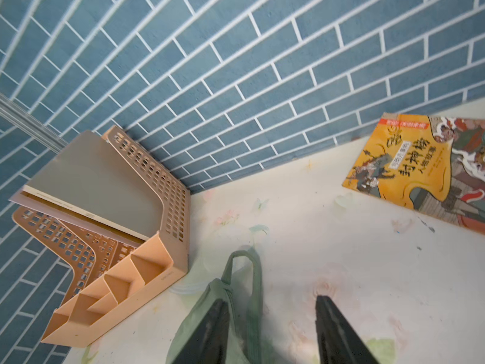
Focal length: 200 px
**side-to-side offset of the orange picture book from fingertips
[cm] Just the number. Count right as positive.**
27.1

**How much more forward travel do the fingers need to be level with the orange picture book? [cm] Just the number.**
22.8

